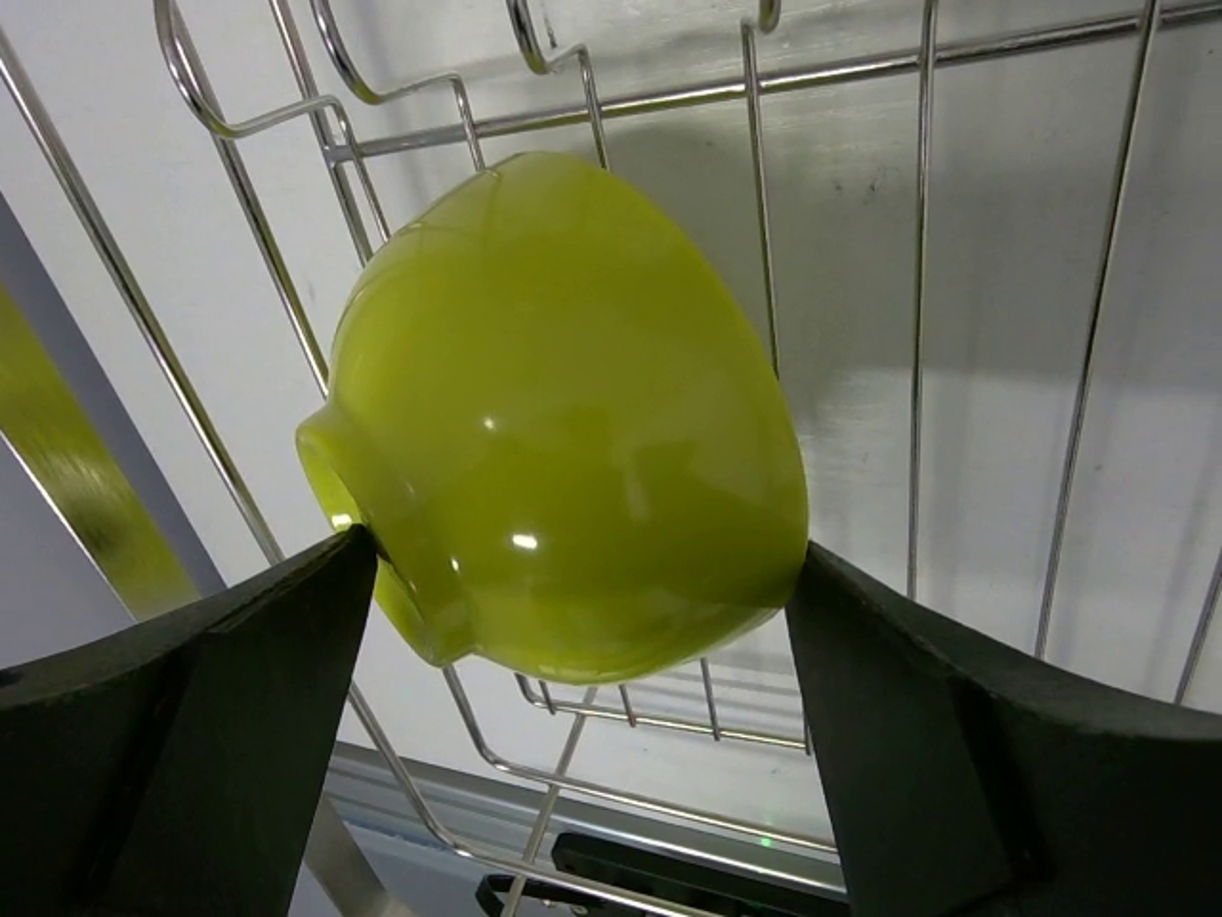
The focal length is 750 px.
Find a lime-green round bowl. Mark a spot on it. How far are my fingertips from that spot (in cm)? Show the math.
Where the fingertips would meet: at (578, 552), depth ≈ 14.9 cm
Lime-green round bowl: at (554, 428), depth ≈ 11.0 cm
Ahead = object depth - fingertip depth = 11.0 - 14.9 = -3.9 cm
Right of the fingertips ≈ -0.2 cm
Down from the fingertips ≈ -2.3 cm
Straight-line distance = √(ahead² + right² + down²) = √((-3.9)² + (-0.2)² + (-2.3)²) = 4.5 cm
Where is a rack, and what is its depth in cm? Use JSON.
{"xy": [346, 151], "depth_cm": 17.6}
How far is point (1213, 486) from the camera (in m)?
0.17
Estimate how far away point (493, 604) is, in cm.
12.1
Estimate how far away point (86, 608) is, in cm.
34.3
